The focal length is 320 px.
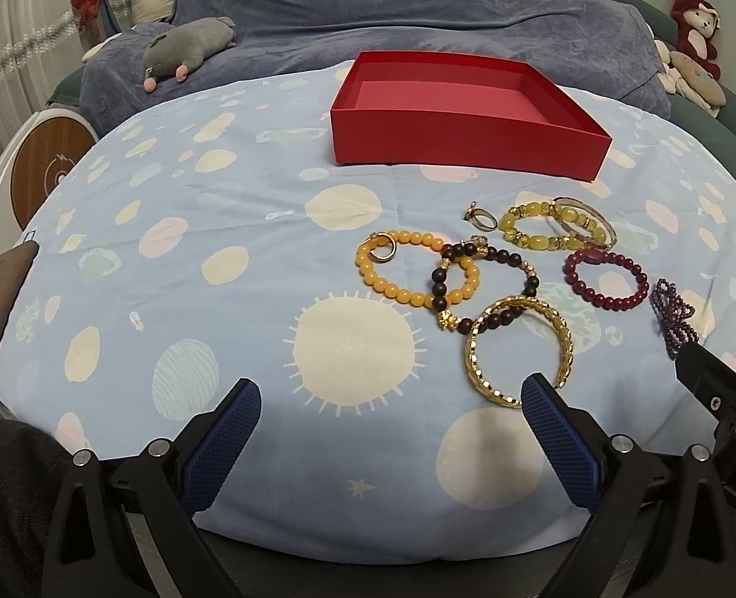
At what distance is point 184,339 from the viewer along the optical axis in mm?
166

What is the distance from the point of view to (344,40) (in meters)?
0.76

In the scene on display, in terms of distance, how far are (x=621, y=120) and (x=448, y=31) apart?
0.80 metres

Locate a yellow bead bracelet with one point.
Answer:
(541, 226)

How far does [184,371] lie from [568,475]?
0.587ft

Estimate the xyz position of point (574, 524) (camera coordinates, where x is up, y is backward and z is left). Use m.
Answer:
(-0.104, -0.096, -0.090)

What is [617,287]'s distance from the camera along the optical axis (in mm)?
167

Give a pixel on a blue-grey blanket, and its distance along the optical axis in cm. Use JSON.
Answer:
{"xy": [413, 10], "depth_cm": 85.0}

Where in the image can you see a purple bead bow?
(676,317)

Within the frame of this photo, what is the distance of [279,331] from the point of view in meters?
0.17

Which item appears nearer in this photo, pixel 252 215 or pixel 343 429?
pixel 343 429

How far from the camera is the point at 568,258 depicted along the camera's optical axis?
0.18 metres

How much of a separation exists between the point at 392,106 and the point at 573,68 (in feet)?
2.92

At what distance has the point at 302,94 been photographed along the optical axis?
0.37 metres

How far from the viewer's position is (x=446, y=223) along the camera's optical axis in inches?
8.05

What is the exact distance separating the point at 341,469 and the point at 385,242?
0.13 meters

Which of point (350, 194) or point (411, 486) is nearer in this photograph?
point (411, 486)

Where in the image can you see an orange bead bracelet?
[413, 274]

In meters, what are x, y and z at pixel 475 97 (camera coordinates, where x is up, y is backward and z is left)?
(0.257, -0.338, -0.134)

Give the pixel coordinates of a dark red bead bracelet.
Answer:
(604, 278)

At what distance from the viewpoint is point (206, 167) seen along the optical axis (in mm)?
271

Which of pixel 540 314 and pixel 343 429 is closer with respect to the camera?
pixel 343 429

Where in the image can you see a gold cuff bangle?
(518, 350)
